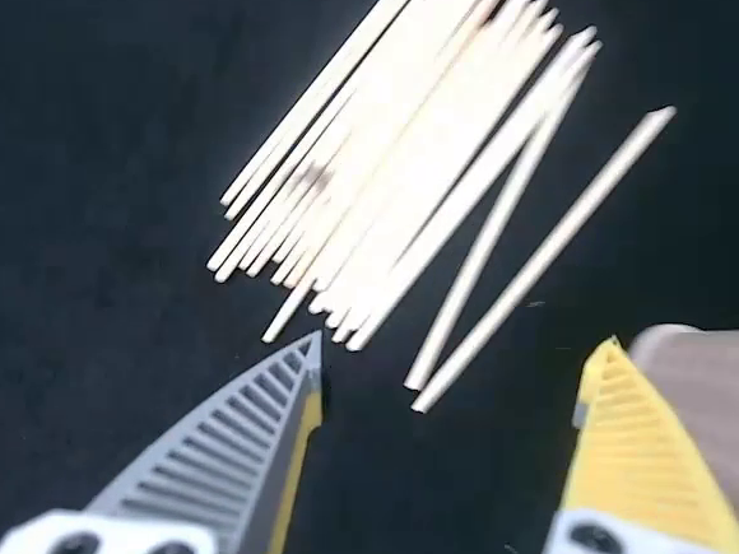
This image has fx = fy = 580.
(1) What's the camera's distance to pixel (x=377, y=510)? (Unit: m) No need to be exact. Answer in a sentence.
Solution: The depth of pixel (x=377, y=510) is 0.27 metres.
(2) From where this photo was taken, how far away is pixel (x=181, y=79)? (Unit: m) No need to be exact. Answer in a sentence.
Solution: In camera coordinates, pixel (x=181, y=79) has a depth of 0.30 metres.
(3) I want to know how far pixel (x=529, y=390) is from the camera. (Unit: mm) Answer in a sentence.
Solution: Along the camera's viewing axis, pixel (x=529, y=390) is 281 millimetres out.
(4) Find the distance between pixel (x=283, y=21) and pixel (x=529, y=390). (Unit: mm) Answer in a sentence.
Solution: In the real scene, pixel (x=283, y=21) and pixel (x=529, y=390) are separated by 229 millimetres, point to point.
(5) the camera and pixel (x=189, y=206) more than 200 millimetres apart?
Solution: yes
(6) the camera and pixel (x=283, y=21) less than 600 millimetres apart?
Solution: yes
